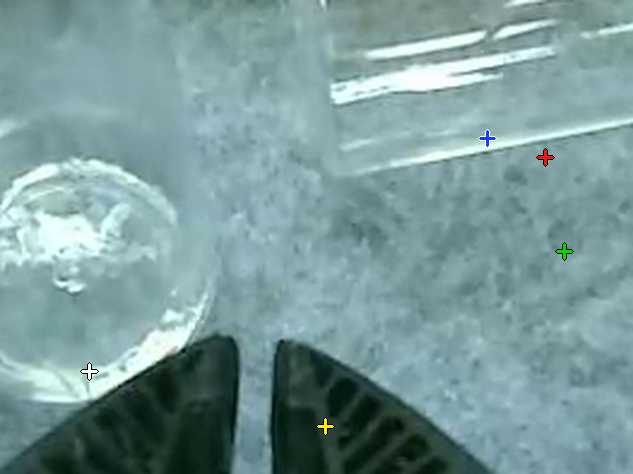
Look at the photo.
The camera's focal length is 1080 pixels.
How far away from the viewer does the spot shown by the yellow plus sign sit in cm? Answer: The camera is 11.2 cm from the spot shown by the yellow plus sign.
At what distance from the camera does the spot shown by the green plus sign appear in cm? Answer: The spot shown by the green plus sign sits about 15.8 cm away.
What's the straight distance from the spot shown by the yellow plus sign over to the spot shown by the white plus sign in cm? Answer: Best guess: 5.7 cm.
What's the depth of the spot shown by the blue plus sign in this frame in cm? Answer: 16.3 cm, roughly.
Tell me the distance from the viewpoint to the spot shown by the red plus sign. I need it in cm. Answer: About 16.2 cm from the camera.
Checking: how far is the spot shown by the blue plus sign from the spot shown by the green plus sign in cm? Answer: Roughly 2.0 cm in a straight line.
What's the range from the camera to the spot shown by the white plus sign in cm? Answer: 15.8 cm from the camera.
